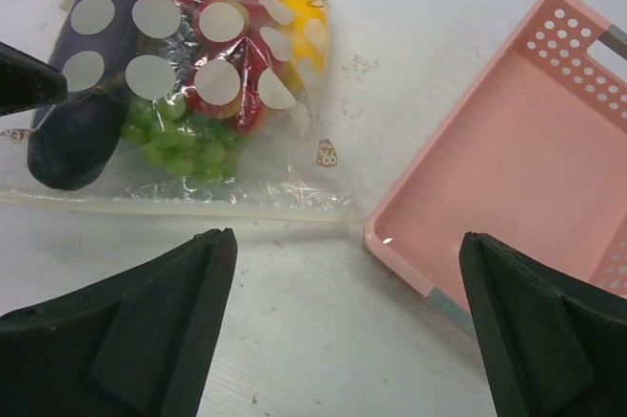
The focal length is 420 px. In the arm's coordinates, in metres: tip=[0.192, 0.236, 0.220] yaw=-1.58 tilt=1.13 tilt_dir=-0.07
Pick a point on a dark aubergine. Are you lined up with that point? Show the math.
Dark aubergine: pixel (75, 139)
Where the gripper would land if it went straight down: (321, 271)
Error right in the picture ≈ -0.158 m
Error up in the picture ≈ 0.073 m
Picture right, in the arm's axes = (cos(yaw), sin(yaw)) = (cos(-1.58), sin(-1.58)) = (-0.009, -1.000)
Picture up, in the arm's axes = (-sin(yaw), cos(yaw)) = (1.000, -0.009)
Move = error right × picture right + error up × picture up = -0.158 × (-0.009, -1.000) + 0.073 × (1.000, -0.009) = (0.074, 0.157) m
Goal = tip + move = (0.192, 0.236) + (0.074, 0.157) = (0.266, 0.393) m
Length of the move = √(0.074² + 0.157²) = 0.174 m
Lined up (within 0.02 m)? 0.174 ≥ 0.02, so no
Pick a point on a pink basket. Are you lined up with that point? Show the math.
Pink basket: pixel (568, 165)
Where the gripper would land if it went straight down: (321, 271)
Error right in the picture ≈ 0.244 m
Error up in the picture ≈ 0.105 m
Picture right, in the arm's axes = (cos(yaw), sin(yaw)) = (cos(-1.58), sin(-1.58)) = (-0.009, -1.000)
Picture up, in the arm's axes = (-sin(yaw), cos(yaw)) = (1.000, -0.009)
Move = error right × picture right + error up × picture up = 0.244 × (-0.009, -1.000) + 0.105 × (1.000, -0.009) = (0.103, -0.245) m
Goal = tip + move = (0.192, 0.236) + (0.103, -0.245) = (0.295, -0.009) m
Length of the move = √(0.103² + (-0.245)²) = 0.266 m
Lined up (within 0.02 m)? 0.266 ≥ 0.02, so no
